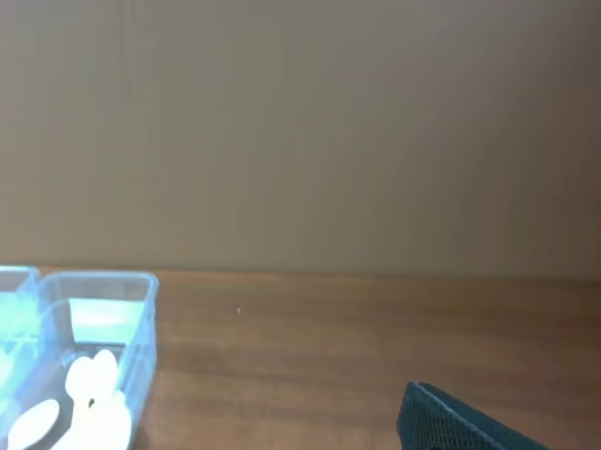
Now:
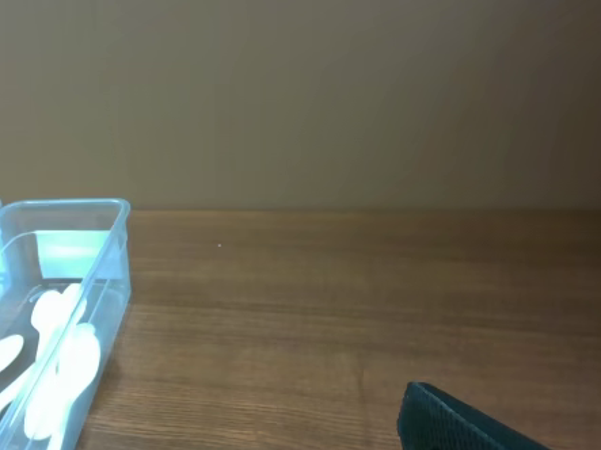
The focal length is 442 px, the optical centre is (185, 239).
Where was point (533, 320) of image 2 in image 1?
[538, 400]
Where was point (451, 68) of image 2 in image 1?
[456, 150]
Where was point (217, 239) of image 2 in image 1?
[237, 303]
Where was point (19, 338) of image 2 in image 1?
[55, 403]
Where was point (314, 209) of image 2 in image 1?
[328, 273]
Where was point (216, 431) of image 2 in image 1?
out of view
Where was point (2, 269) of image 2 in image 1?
[38, 333]
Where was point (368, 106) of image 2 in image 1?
[379, 182]
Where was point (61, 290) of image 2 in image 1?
[92, 355]
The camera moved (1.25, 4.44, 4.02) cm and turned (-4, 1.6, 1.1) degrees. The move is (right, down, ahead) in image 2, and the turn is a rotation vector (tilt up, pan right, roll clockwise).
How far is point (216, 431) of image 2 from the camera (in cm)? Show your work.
Same point in image 1: out of view, so can't triangulate
Depth ≈ 30.5 cm
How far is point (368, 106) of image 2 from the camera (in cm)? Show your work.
Same point in image 1: (379, 182)
Lens distortion: small
Corrected for the turn = (379, 182) rotated by (4, -1.6, -1.1) degrees = (365, 148)
Parallax in y = 148 - 106 = 42 px
Pixels from centre = 148 - 239 = -91 px
Depth = (focal length · move down - pixels from centre · move ahead) / parallax = (442 · 4.44 - (-91) · 4.02) / 42 = (1962.48 - (-365.82)) / 42 = 2328.3 / 42 = 55.4 cm
